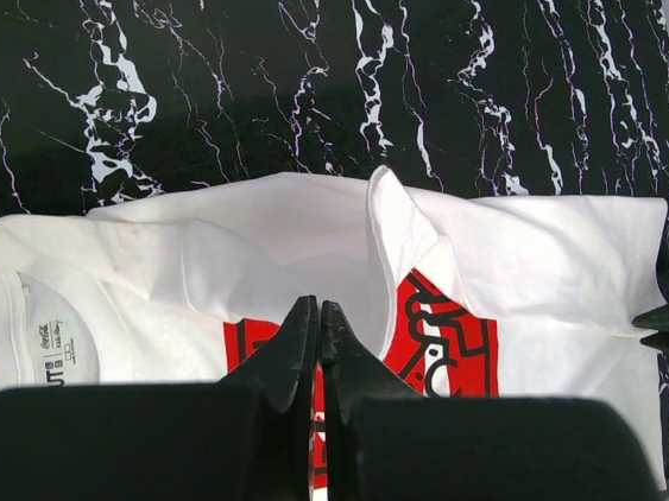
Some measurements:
Point to the shirt.
Answer:
(540,270)
For this image, is the point at (247,194) less than 20 in away from the camera?
Answer:
Yes.
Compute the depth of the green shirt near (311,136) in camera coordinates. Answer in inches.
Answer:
The camera can't see the green shirt from here.
